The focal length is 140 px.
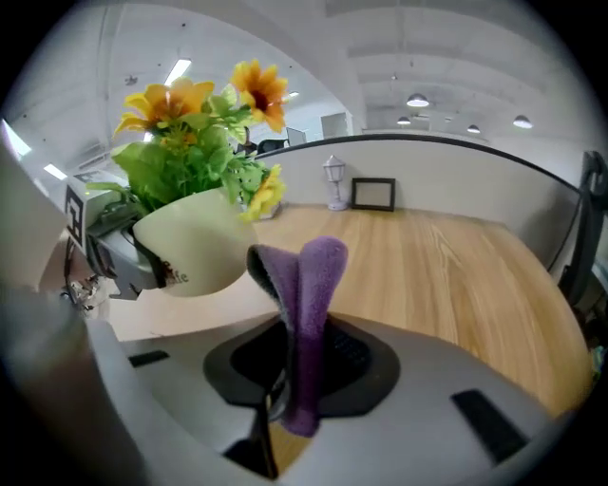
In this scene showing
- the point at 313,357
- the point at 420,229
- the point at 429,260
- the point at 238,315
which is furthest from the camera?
the point at 420,229

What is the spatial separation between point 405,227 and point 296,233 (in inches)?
12.18

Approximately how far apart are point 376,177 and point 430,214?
0.23 metres

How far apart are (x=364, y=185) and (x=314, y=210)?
8.17 inches

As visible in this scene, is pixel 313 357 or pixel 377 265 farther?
pixel 377 265

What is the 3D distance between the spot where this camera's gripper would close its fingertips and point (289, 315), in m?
0.02

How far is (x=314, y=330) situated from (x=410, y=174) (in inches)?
21.45

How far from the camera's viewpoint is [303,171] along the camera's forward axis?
22.25 inches

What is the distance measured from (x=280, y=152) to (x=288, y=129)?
3050mm

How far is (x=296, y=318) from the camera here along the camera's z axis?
0.269 ft

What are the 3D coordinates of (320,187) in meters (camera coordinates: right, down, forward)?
(0.070, -0.216, 0.570)

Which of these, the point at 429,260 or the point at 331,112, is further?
the point at 331,112

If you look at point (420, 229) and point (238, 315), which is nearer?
point (238, 315)

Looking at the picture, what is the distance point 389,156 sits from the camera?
39.5cm

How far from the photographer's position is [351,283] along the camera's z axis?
23.2cm

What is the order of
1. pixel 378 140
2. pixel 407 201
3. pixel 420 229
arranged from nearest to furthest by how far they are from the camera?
pixel 420 229
pixel 378 140
pixel 407 201

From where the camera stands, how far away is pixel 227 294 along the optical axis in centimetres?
24.7

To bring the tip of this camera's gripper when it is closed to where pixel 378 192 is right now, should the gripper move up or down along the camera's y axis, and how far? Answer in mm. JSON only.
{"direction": "up", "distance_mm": 220}

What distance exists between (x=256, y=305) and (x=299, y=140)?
3.92m

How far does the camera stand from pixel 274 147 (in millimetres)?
1160

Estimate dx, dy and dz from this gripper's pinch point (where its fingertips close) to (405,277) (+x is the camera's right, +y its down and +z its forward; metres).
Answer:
(0.185, 0.014, 0.110)

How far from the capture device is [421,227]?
0.34 m

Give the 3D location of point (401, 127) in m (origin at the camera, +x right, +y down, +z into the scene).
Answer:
(3.717, -4.266, 3.969)

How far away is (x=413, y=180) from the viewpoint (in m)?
0.39

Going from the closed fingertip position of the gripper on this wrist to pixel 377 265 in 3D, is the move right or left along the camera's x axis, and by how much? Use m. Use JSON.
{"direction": "right", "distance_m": 0.149}

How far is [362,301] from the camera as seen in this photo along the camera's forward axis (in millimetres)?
198

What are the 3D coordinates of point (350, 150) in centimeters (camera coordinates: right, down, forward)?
(16.3, -31.4, 44.3)
